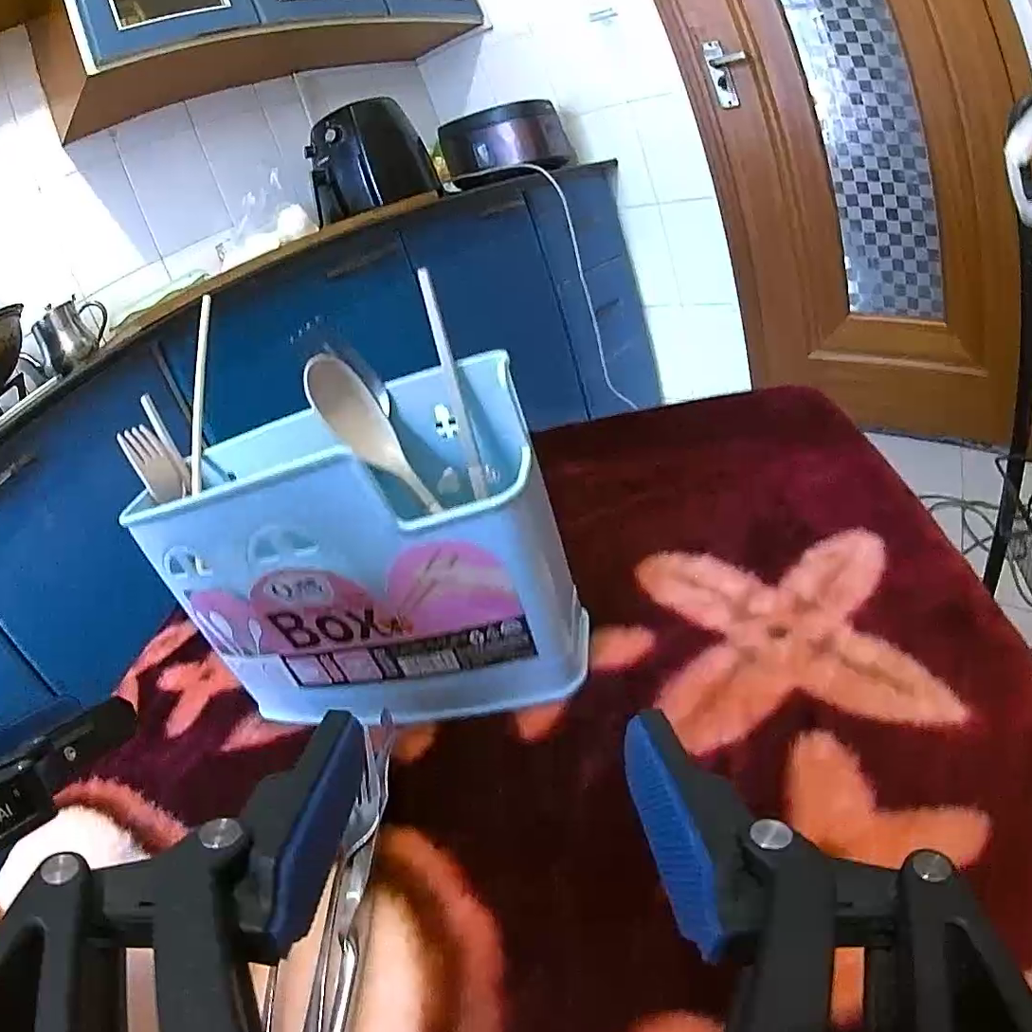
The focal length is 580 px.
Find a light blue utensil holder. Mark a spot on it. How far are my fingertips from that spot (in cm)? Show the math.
Where the fingertips would meet: pixel (497, 734), depth ≈ 12.9 cm
Light blue utensil holder: pixel (313, 572), depth ≈ 22.4 cm
Ahead = object depth - fingertip depth = 22.4 - 12.9 = 9.5 cm
Right of the fingertips ≈ -7.2 cm
Down from the fingertips ≈ -3.7 cm
Straight-line distance = sqrt(ahead^2 + right^2 + down^2) = sqrt(9.5^2 + (-7.2)^2 + (-3.7)^2) = 12.5 cm
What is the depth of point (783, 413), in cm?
39.5
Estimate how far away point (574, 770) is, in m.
0.220
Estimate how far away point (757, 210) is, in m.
1.087
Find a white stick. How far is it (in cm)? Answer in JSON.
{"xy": [477, 466], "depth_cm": 24.2}
